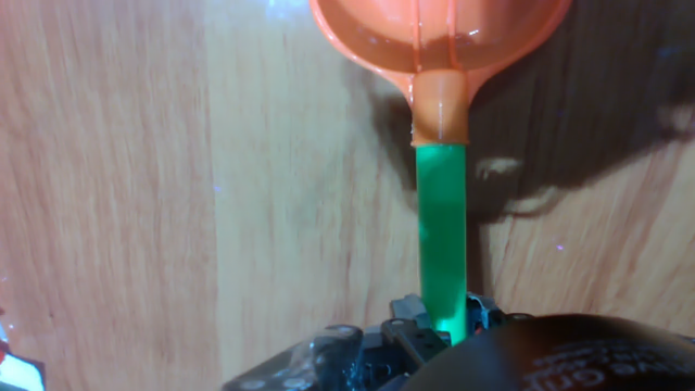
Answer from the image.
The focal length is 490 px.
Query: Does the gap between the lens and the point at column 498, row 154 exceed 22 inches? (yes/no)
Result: no
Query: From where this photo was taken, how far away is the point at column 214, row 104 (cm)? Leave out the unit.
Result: 25.4
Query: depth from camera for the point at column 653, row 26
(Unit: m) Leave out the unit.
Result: 0.218
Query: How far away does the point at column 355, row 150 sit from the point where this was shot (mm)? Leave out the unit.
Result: 263
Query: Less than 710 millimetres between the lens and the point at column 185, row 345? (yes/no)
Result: yes
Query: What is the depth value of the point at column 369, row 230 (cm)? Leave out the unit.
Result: 29.3
